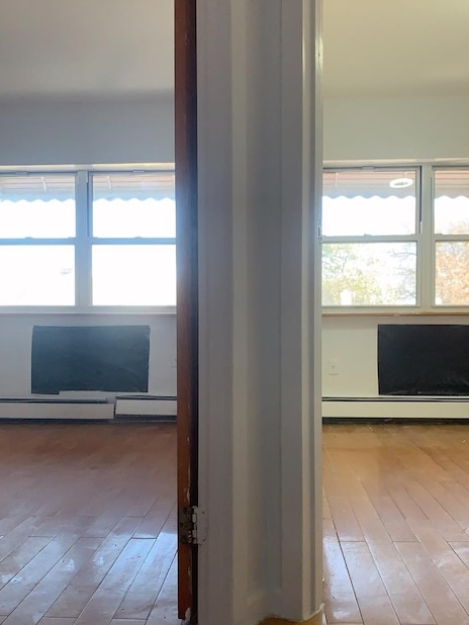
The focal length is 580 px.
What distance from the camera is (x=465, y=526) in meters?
2.38

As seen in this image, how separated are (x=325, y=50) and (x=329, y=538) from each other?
10.9 ft

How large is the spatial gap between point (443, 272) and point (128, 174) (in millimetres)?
2871

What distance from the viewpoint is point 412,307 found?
4.98 meters

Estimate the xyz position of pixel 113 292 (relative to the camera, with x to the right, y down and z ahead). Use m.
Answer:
(-1.09, -0.17, 5.19)

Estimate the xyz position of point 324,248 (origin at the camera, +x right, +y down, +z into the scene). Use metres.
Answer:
(0.77, -0.54, 4.98)

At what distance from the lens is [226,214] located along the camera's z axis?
158 cm

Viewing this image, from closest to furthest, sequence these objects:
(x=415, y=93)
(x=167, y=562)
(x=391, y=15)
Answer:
(x=167, y=562) < (x=391, y=15) < (x=415, y=93)

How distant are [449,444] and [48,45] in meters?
3.91

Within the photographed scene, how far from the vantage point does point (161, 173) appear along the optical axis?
5175mm

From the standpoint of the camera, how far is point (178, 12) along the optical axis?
166 centimetres

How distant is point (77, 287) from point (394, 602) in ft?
13.5

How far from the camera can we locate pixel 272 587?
63.9 inches

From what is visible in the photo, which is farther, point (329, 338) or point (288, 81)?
point (329, 338)

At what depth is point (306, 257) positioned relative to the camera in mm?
1652

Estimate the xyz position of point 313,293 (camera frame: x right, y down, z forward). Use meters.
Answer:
(0.23, -0.05, 1.68)

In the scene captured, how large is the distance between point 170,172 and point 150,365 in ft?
5.61

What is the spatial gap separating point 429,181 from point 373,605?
406 centimetres

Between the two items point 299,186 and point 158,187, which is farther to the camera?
point 158,187

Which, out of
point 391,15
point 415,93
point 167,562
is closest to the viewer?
point 167,562

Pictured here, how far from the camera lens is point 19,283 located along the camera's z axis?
525 cm

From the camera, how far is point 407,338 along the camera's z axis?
16.1ft
